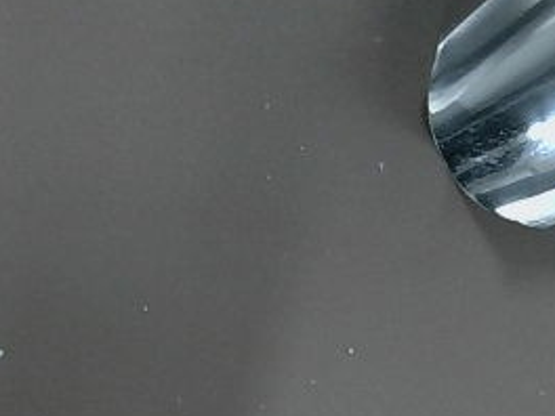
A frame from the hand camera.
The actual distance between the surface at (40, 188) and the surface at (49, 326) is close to 47 mm.
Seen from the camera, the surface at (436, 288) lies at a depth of 326 mm.
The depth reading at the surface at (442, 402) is 323 mm.
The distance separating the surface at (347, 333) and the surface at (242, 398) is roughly 42 mm.
